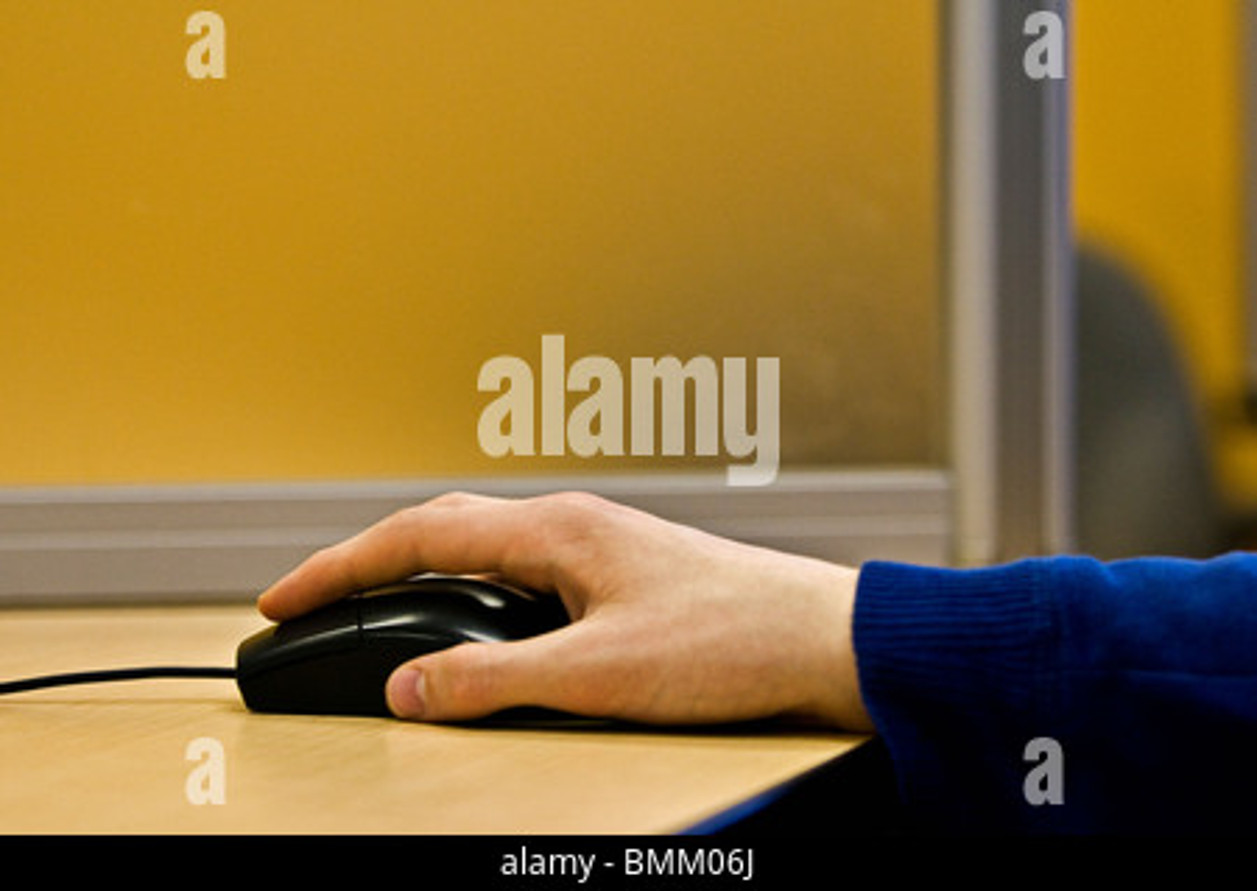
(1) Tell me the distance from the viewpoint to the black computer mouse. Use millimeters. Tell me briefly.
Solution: The camera sees the black computer mouse at a depth of 704 mm.
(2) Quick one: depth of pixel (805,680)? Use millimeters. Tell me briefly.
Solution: The camera is separated from pixel (805,680) by 671 mm.
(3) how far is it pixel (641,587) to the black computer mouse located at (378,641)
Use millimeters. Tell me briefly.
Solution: The straight-line distance between pixel (641,587) and the black computer mouse located at (378,641) is 82 mm.
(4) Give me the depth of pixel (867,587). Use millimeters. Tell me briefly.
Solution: Pixel (867,587) has a depth from the camera of 682 mm.
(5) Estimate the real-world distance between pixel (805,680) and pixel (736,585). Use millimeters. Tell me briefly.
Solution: The segment joining pixel (805,680) and pixel (736,585) has a length of 37 mm.
